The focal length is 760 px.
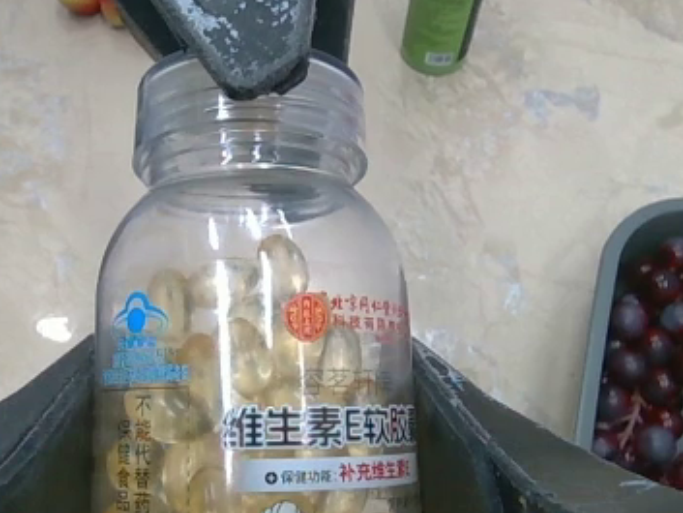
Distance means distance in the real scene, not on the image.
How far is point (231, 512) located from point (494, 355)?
390mm

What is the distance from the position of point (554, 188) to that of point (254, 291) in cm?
46.1

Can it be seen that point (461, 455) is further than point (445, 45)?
No

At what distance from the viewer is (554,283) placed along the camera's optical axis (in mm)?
496

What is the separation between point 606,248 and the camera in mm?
437

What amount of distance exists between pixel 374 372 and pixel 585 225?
1.450ft

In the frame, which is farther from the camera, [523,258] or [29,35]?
[29,35]

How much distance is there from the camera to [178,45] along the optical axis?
0.571 feet

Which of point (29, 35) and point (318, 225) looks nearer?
point (318, 225)

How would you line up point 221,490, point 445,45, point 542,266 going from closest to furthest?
point 221,490
point 542,266
point 445,45

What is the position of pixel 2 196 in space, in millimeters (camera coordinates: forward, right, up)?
(502, -232, 41)

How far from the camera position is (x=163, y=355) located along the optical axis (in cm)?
9.8

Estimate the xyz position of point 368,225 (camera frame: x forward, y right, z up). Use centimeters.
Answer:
(11.4, 0.4, 0.5)

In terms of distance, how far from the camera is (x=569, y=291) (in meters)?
0.494

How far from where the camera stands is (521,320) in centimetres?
48.2

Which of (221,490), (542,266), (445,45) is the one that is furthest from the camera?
(445,45)

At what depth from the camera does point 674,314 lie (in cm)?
43.4

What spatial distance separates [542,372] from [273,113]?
389 mm

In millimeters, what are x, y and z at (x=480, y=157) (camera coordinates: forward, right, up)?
(540, 95, 68)

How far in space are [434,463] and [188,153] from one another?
0.057 meters

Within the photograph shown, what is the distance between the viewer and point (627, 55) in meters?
0.595

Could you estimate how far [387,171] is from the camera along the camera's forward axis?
0.530 meters

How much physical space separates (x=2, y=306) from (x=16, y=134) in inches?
5.41
